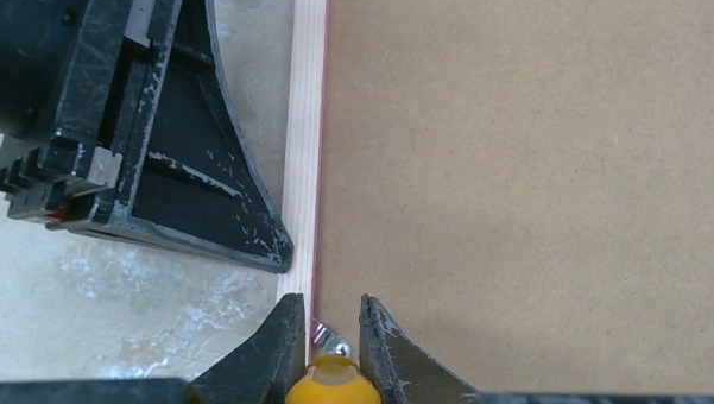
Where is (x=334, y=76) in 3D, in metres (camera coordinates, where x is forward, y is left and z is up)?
(0.231, 0.010, 0.055)

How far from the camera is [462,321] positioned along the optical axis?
20.9 centimetres

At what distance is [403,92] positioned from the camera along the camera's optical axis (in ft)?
0.747

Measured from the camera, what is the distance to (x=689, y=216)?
21.1 cm

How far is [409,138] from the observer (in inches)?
8.81

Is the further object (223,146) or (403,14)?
(403,14)

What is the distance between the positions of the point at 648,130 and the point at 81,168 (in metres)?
0.211

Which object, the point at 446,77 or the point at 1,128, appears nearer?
the point at 1,128

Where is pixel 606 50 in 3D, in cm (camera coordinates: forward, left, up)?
(22.5, -10.6, 6.5)

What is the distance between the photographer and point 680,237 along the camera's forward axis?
0.209 m

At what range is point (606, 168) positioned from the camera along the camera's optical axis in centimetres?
21.6

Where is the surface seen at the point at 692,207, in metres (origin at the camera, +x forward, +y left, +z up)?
(0.211, -0.135, -0.002)

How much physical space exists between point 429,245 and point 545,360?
6.5 cm

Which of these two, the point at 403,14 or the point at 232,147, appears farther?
the point at 403,14

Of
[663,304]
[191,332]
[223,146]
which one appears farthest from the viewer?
[191,332]

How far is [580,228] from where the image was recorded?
21.2 centimetres

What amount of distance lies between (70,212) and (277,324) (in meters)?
0.078

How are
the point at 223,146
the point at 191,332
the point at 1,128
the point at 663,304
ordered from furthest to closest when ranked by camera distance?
the point at 191,332 → the point at 663,304 → the point at 223,146 → the point at 1,128

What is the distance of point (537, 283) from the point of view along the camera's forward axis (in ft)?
0.689

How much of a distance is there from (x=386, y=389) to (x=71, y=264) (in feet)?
0.674

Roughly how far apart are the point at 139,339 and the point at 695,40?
27.4cm

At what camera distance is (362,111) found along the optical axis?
227 millimetres

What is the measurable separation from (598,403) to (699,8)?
25.1cm
